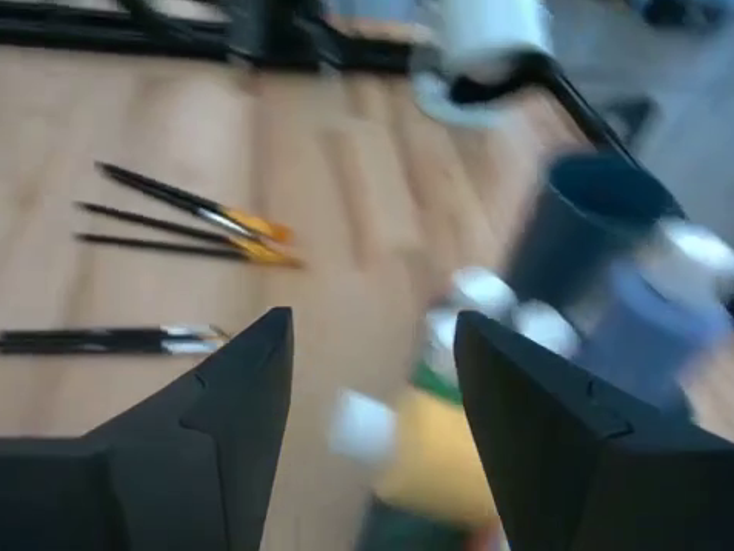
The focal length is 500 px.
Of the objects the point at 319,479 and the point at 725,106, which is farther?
the point at 725,106

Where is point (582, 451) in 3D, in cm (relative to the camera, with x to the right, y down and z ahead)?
(2.7, 2.2, 6.4)

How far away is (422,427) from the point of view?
0.21 m

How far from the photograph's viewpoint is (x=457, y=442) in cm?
20.8

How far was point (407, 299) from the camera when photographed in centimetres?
38.7

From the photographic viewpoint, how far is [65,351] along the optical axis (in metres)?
0.30

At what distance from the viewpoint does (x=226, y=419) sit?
6.3 centimetres

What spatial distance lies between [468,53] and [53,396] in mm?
450

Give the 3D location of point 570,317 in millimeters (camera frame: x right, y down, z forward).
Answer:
(142, 30, 360)

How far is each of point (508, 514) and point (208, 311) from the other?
0.960 feet

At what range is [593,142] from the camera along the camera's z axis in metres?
0.61

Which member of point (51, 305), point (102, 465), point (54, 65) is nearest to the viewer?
point (102, 465)

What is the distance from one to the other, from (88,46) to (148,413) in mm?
632

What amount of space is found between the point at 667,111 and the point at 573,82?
2.56 meters

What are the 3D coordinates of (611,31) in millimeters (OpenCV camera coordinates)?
(1660, -1661, 3500)

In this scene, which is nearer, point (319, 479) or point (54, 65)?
point (319, 479)

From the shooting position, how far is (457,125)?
1.911 feet

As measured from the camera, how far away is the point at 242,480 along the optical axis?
7.0 cm

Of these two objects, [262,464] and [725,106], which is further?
[725,106]

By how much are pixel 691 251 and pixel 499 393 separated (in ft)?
0.56

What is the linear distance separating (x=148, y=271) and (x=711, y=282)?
1.094 feet

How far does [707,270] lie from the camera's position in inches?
8.06

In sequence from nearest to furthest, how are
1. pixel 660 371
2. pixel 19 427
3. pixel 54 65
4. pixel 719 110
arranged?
pixel 660 371
pixel 19 427
pixel 54 65
pixel 719 110
